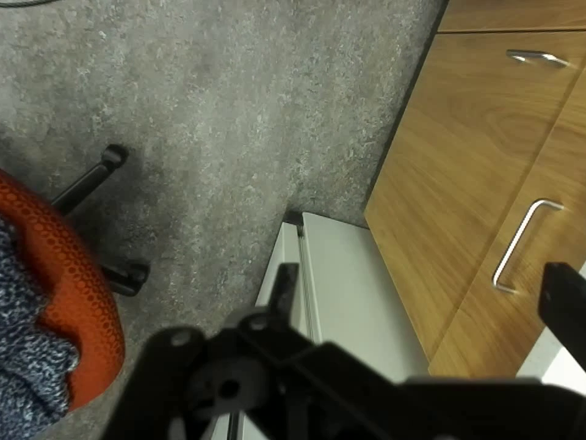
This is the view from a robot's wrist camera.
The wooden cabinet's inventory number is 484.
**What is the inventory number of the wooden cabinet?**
The wooden cabinet's inventory number is 484.

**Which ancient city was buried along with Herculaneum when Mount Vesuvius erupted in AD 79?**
Pompeii was buried along with Herculaneum when Mount Vesuvius erupted.

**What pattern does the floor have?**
Mottled speckles

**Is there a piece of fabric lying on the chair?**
Yes, a piece of fabric is lying on the chair.

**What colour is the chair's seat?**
Orange-red

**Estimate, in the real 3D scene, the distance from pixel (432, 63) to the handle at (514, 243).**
Around 0.60 metres

